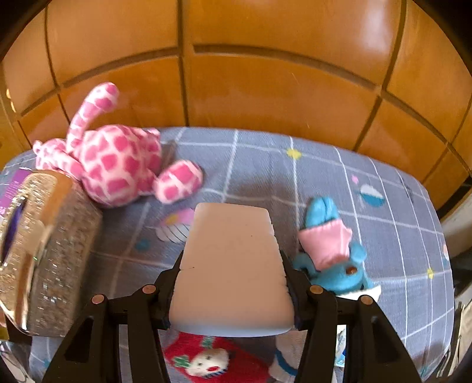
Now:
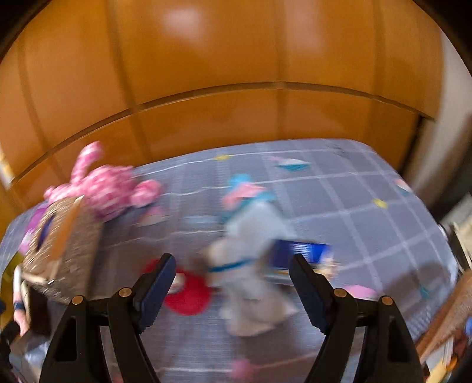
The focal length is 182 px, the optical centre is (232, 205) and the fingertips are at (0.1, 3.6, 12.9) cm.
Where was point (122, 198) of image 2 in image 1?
[136, 184]
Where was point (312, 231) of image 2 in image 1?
[381, 300]
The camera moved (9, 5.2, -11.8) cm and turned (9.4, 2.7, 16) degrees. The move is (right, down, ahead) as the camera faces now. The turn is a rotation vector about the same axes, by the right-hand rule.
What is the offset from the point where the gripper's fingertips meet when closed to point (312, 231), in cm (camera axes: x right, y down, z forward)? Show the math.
Match in image 1: (381, 300)
Lens distortion: too large to triangulate
Estimated depth: about 26.9 cm
Right of the camera: about 12.8 cm
Down from the camera: about 4.1 cm
Offset = (right, down, depth) - fingertips = (12.8, 4.1, 26.9) - (0.1, 3.6, 12.9) = (12.7, 0.5, 14.0) cm
Between the fingers? no
